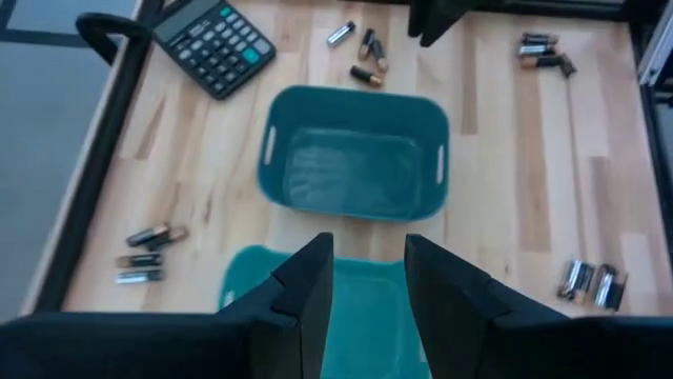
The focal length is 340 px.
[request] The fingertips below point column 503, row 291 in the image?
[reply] No.
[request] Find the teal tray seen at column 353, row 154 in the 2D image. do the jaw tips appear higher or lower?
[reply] In the 2D image, the jaw tips appear lower than the teal tray seen at column 353, row 154.
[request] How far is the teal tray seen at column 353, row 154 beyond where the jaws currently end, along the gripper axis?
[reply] The teal tray seen at column 353, row 154: 0.346 m.
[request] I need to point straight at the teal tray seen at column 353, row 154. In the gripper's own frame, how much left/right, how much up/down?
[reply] Shift 0.007 m right and 0.051 m down.
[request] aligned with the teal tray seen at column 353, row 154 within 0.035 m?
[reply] no
